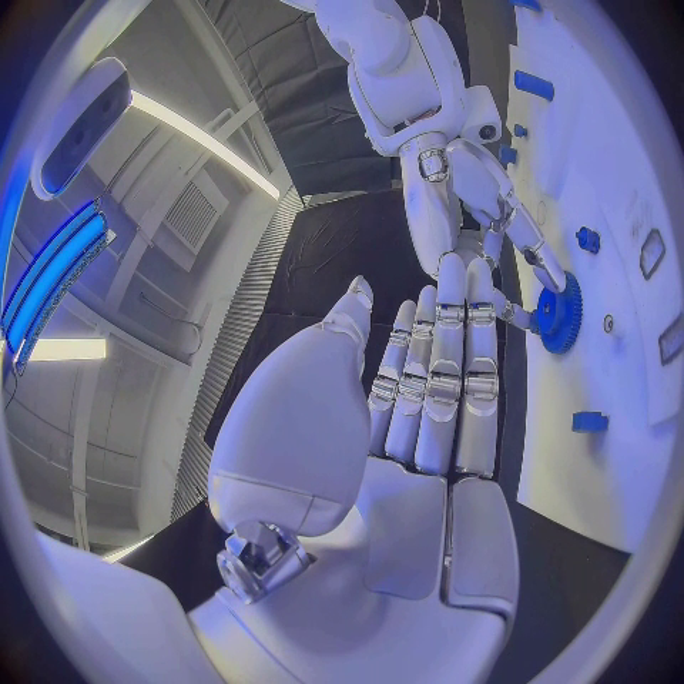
- what is distance of the spot at pixel (299, 205) to the camera
A rough figure will do.
- About 1.5 m.
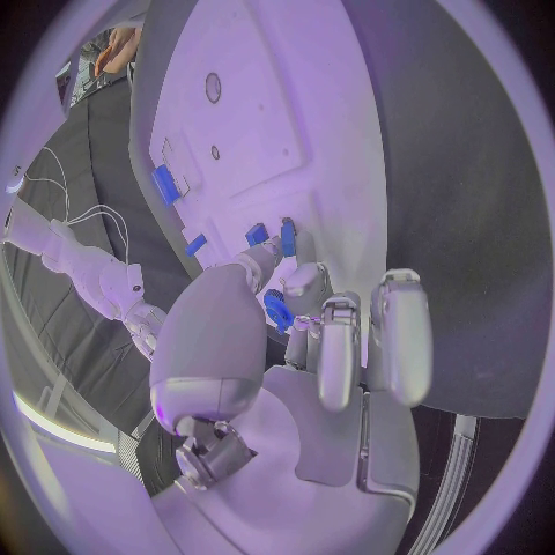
- what is distance of the spot at pixel (232, 148) to the camera
A rough figure will do.
- About 0.1 m.
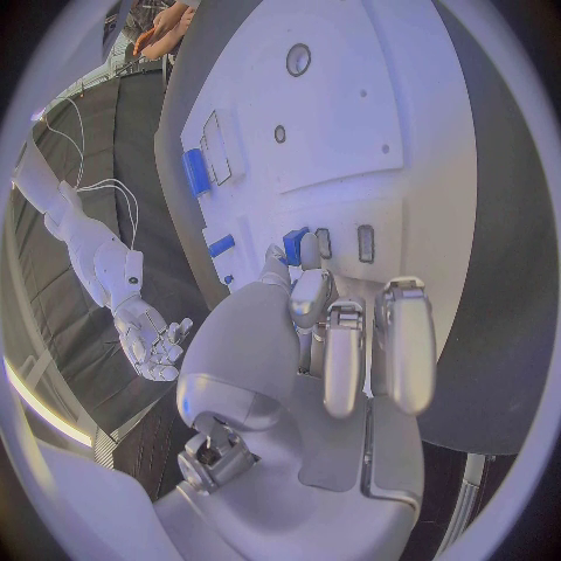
- what is distance of the spot at pixel (355, 216) to the camera
A rough figure will do.
- About 0.1 m.
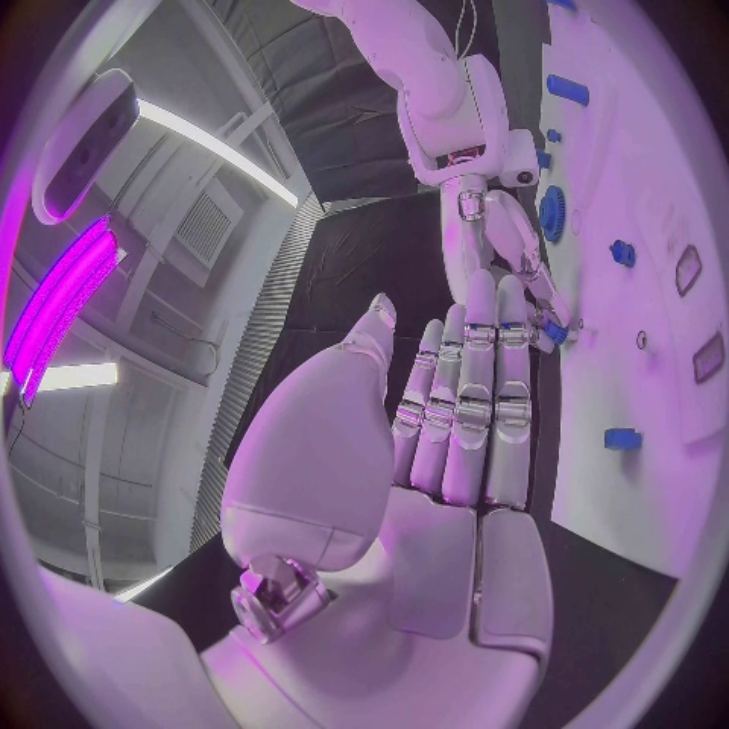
- what is distance of the spot at pixel (217, 385) to the camera
A rough figure will do.
- About 1.3 m.
